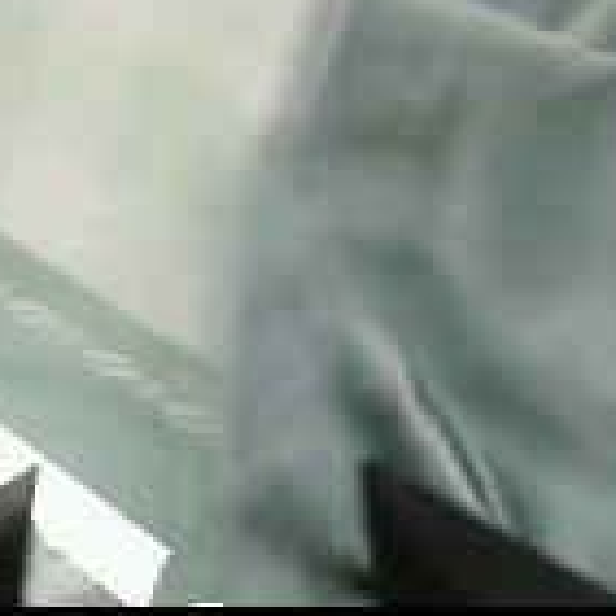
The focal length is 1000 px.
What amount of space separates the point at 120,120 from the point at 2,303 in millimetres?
83

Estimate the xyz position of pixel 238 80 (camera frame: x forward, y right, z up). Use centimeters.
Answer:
(28.6, -2.0, 6.5)

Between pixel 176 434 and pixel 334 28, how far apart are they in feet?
0.427

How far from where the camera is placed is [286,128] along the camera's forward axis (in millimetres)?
279

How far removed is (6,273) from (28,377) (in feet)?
0.123

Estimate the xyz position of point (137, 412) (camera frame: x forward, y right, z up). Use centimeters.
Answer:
(31.7, -5.4, -3.4)

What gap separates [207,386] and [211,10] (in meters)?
0.111

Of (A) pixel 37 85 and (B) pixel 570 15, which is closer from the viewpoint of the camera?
(B) pixel 570 15

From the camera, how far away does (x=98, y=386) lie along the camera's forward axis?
0.324 meters

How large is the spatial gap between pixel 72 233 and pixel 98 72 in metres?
0.053

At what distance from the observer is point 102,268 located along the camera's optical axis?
1.045 ft

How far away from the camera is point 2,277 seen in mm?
342

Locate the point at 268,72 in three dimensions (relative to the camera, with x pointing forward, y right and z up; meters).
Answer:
(0.280, -0.011, 0.066)

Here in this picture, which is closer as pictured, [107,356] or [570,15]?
[570,15]

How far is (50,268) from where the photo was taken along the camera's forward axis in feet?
1.082

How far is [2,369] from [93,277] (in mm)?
56

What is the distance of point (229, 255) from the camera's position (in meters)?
0.293

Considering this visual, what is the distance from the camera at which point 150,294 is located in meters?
0.310

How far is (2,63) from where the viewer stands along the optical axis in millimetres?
328

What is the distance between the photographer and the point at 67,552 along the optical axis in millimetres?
340
